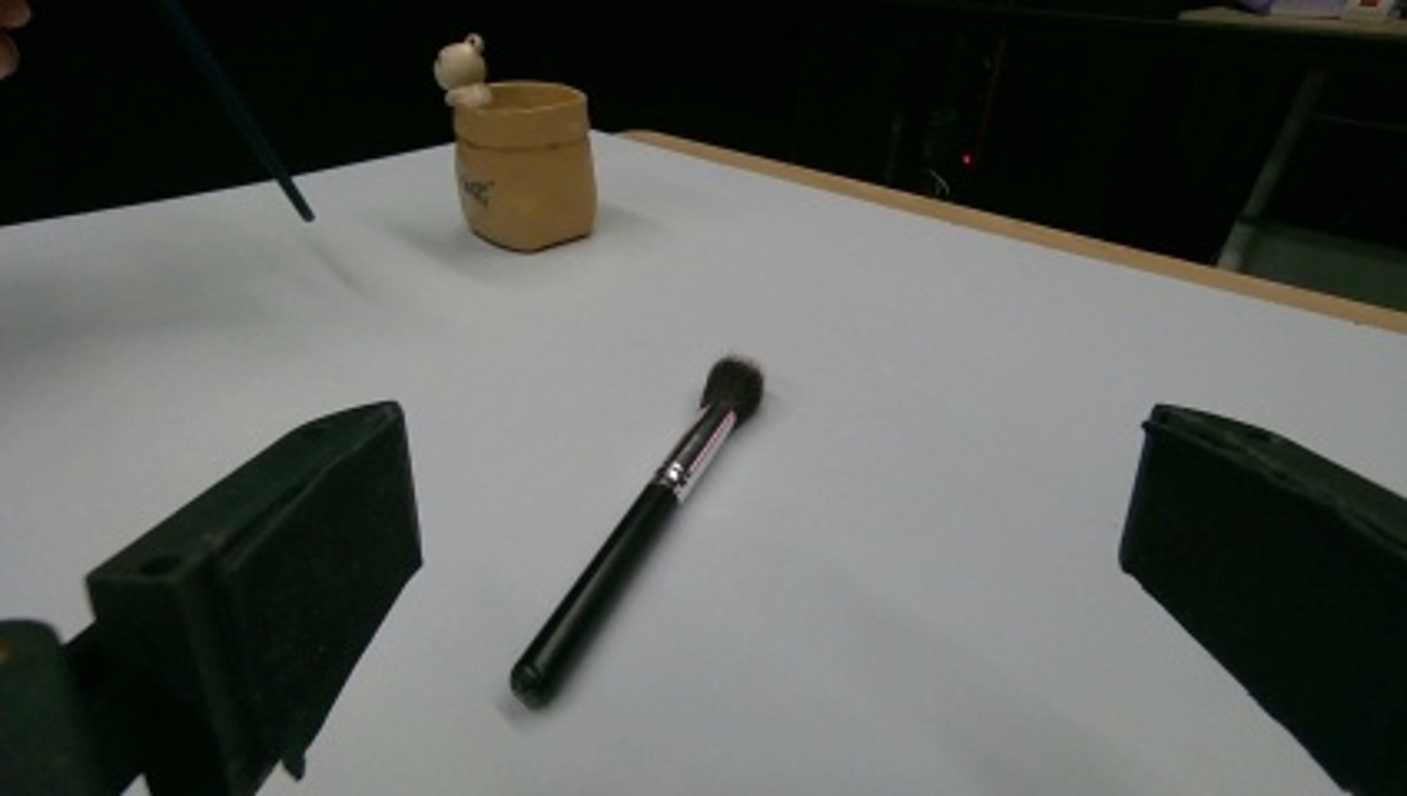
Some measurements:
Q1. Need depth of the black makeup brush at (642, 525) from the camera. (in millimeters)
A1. ~204 millimeters.

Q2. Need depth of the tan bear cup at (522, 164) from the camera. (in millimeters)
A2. ~379 millimeters.

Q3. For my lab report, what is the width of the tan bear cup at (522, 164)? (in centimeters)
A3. ~7.5 centimeters.

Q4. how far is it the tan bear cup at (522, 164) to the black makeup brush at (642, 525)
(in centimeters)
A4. ~24.9 centimeters.

